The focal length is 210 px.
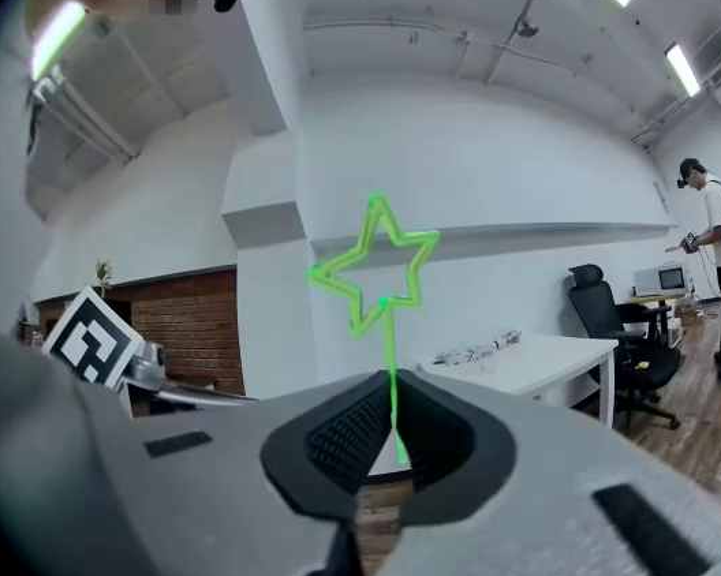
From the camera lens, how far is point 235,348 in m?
1.214

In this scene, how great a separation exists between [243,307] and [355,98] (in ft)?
5.507

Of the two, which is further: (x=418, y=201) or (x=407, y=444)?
(x=418, y=201)

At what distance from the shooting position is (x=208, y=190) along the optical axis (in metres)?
1.217

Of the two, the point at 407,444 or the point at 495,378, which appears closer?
the point at 407,444

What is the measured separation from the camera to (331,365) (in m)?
1.175

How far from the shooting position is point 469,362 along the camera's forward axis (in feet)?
3.037

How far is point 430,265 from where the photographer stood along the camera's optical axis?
1.214 meters

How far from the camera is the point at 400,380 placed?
100 mm

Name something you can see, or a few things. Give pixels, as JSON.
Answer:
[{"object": "shaft", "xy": [393, 415]}]

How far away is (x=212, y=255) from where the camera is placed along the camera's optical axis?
116.1 centimetres

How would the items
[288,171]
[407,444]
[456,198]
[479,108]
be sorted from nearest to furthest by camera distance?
[407,444] < [288,171] < [456,198] < [479,108]

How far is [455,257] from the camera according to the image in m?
1.213

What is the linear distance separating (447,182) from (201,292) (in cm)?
178.0

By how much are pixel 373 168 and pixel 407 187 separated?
24.9cm

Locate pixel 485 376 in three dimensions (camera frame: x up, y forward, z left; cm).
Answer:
(-36.3, 70.2, -48.5)

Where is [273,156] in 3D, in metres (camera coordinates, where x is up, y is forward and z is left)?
(0.715, 0.995, 0.502)

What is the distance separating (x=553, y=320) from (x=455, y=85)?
2.218 meters
